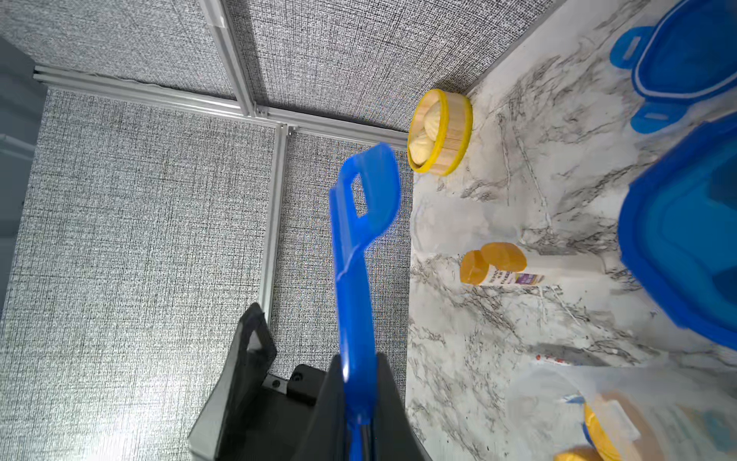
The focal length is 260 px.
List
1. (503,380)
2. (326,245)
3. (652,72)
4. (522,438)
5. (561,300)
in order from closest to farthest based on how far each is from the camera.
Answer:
(652,72)
(561,300)
(522,438)
(503,380)
(326,245)

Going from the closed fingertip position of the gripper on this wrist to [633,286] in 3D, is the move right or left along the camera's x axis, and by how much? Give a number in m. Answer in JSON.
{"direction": "right", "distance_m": 0.257}

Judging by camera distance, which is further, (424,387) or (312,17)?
(424,387)

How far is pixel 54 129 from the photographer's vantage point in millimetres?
612

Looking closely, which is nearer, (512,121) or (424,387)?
(512,121)

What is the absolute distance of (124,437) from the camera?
587mm

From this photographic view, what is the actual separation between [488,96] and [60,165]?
95.3 cm

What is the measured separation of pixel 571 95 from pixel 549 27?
0.358 feet

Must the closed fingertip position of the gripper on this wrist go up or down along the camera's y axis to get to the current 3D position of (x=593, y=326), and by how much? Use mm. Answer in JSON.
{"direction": "down", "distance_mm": 50}

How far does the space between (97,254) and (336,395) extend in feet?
2.671

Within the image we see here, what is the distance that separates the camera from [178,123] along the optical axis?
0.677 m

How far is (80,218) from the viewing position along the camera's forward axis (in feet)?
1.992

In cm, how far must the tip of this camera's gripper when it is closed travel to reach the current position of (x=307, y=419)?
9.6

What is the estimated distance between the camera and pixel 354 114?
724mm

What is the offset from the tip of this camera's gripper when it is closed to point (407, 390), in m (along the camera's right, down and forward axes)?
(0.126, 0.355, 0.575)

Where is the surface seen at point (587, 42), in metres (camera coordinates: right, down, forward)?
(0.267, -0.196, 0.299)

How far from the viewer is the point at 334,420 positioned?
6.4cm

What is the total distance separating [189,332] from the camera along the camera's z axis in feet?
2.098

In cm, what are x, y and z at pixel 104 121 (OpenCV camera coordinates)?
(-63.2, -23.5, 63.7)

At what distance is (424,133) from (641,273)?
487 mm

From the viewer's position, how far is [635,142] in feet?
0.816

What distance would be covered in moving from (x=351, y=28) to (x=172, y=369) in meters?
0.803

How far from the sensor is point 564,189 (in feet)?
1.021

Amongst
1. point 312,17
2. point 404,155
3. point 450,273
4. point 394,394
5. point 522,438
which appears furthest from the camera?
point 404,155

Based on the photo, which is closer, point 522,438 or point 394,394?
point 394,394

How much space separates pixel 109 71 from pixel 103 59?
0.043 m

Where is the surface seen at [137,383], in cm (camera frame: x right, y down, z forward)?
(-51.9, 35.0, 60.3)
